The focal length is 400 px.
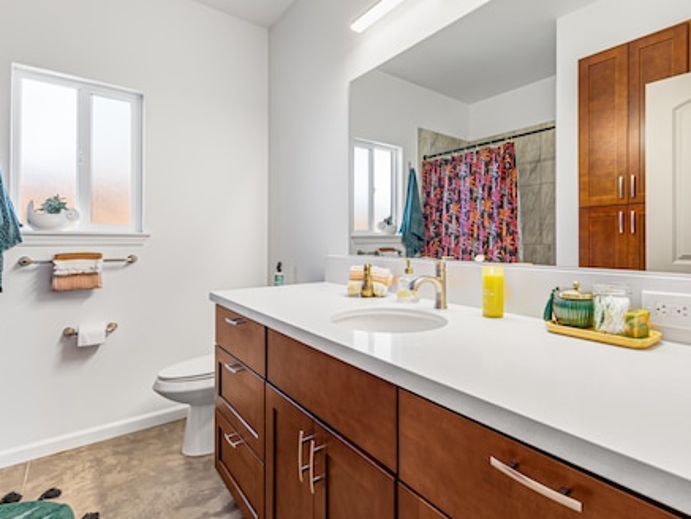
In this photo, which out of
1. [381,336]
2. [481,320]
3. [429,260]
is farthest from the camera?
[429,260]

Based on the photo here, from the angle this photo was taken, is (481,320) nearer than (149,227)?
Yes

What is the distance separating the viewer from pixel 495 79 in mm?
1274

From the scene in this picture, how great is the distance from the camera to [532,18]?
45.0 inches

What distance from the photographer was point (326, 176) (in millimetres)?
2261

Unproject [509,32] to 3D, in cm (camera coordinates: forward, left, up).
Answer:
(122, -54, 74)

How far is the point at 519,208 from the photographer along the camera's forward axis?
1228mm

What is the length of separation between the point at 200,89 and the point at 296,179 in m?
0.86

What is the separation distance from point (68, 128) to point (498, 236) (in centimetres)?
244

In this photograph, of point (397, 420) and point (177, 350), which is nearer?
point (397, 420)

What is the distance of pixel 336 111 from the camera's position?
2.15 meters

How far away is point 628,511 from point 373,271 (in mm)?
1375

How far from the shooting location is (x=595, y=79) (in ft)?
3.24

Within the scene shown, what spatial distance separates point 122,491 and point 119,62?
223 centimetres

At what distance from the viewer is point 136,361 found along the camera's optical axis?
260 cm

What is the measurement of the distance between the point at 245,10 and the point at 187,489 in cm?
280

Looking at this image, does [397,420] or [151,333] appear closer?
[397,420]

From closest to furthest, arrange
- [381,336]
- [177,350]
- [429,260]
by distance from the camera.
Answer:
[381,336] → [429,260] → [177,350]

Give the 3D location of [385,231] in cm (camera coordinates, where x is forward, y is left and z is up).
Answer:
(187, -20, 13)

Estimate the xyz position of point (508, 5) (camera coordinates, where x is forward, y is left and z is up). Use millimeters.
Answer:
(1208, -534, 825)

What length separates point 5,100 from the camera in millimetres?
2223

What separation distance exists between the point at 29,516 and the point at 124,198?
160 cm

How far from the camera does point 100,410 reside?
2.50 m
